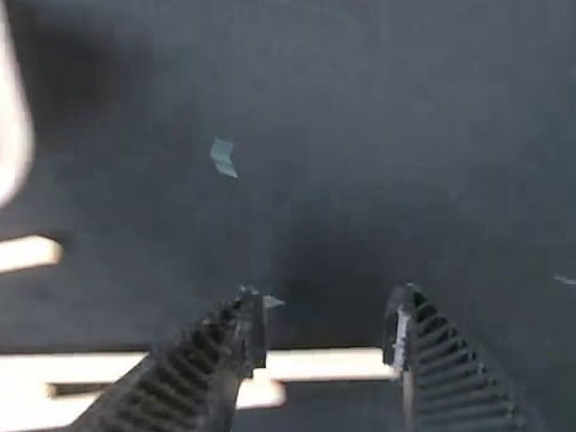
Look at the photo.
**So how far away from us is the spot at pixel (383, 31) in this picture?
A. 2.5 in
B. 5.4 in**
B.

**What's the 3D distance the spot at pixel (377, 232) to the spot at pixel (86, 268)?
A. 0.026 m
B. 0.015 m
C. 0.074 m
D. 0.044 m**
C.

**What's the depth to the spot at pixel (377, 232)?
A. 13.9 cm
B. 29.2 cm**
A.

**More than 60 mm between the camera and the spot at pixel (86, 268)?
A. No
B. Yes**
B.

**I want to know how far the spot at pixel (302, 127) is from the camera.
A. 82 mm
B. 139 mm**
B.

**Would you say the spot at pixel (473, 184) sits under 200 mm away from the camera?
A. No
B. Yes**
B.

